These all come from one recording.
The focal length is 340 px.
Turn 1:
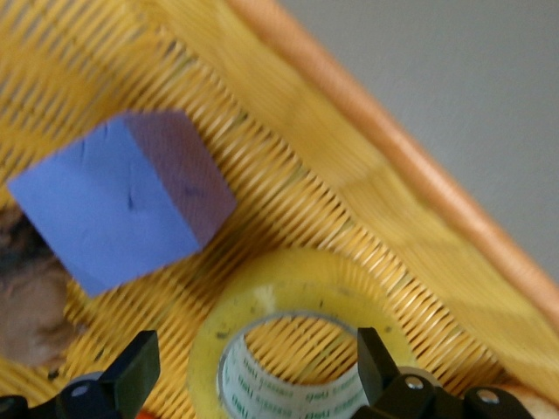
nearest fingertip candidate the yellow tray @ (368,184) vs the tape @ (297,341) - The tape
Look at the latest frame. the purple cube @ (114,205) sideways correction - Left by 5.4 centimetres
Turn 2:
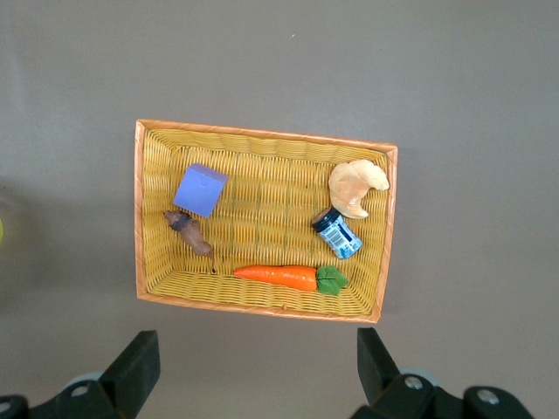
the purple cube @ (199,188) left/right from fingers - Left by 11.0 centimetres
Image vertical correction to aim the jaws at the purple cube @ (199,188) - Up
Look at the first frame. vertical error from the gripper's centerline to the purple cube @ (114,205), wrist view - Up by 6.5 centimetres
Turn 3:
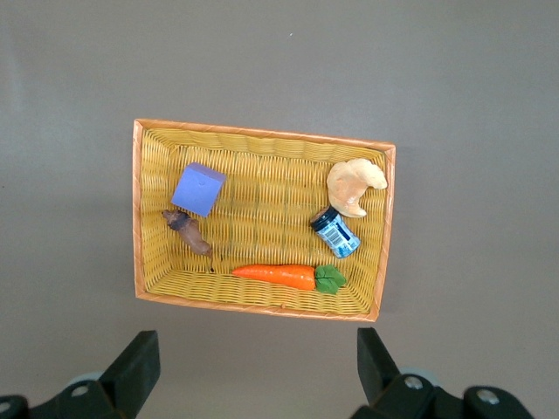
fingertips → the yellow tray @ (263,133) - 37.6 centimetres
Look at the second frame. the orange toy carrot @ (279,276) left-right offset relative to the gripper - Right by 1.2 centimetres
